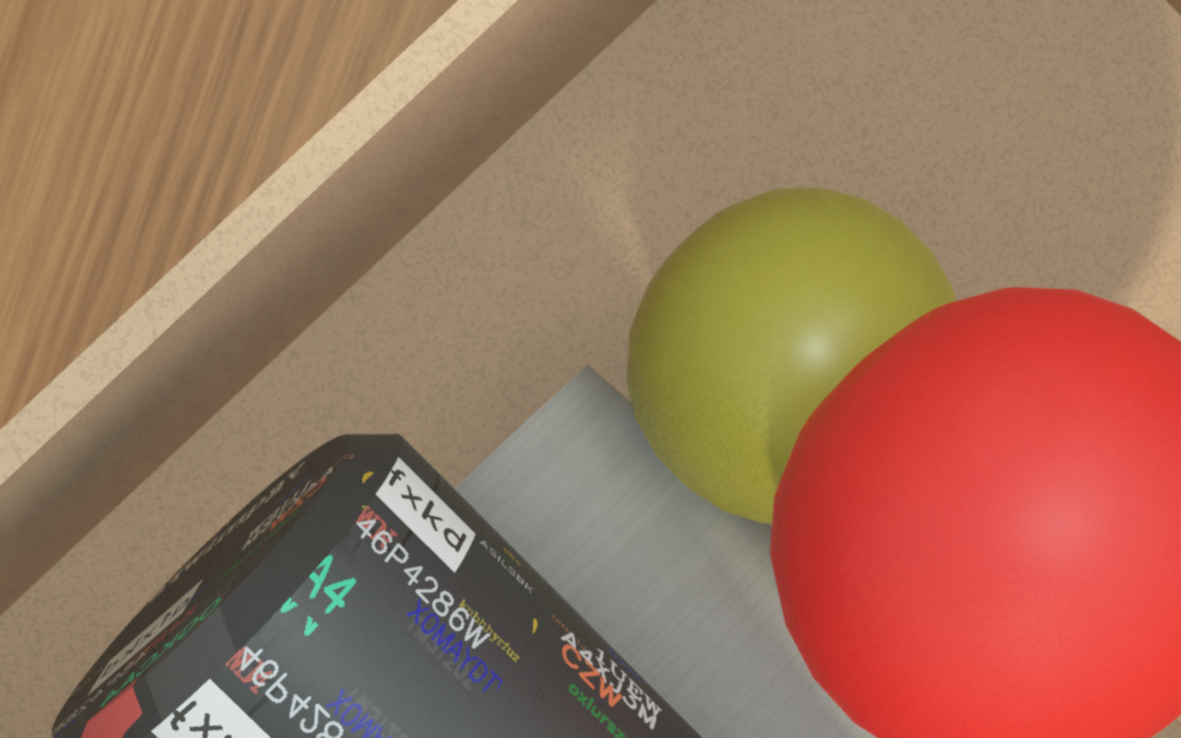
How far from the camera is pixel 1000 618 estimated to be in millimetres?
440

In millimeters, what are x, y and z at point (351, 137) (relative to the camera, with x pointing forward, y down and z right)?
(425, -33, -34)

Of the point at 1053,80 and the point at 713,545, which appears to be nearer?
the point at 713,545

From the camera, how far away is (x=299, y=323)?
22.47 inches

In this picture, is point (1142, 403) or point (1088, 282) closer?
point (1142, 403)

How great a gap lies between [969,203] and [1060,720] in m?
0.17

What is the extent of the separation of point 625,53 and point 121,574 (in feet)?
0.48

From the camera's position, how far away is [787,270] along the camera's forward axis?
1.664 feet

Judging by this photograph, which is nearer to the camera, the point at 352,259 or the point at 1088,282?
the point at 352,259

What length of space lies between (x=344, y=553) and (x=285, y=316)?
4.06 inches

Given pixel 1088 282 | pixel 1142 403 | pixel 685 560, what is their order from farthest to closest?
pixel 1088 282, pixel 685 560, pixel 1142 403

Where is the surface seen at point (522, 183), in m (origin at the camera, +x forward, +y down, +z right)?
(0.592, -0.037, -0.014)

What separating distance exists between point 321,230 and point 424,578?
60 millimetres

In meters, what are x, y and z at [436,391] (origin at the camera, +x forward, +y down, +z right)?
(0.591, 0.005, -0.031)

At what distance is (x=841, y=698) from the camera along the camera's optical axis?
0.47 m

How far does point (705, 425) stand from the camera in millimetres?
511

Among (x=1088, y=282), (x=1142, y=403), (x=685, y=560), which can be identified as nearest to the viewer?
(x=1142, y=403)

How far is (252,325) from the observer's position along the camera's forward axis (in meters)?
0.51

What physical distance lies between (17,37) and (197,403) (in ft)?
0.32

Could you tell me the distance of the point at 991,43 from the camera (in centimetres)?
59.2

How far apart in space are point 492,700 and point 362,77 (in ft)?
0.60

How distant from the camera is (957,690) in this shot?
0.45 m

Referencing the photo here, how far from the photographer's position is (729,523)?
1.777ft
